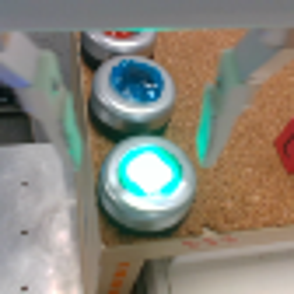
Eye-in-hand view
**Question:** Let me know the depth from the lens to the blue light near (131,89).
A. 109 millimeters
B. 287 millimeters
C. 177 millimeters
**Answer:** B. 287 millimeters

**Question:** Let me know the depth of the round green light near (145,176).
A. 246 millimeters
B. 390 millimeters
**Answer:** A. 246 millimeters

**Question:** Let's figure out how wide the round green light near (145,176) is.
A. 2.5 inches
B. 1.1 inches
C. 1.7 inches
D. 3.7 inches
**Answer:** A. 2.5 inches

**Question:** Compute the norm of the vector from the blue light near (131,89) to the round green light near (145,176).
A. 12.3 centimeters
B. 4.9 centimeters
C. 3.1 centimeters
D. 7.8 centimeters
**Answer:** D. 7.8 centimeters

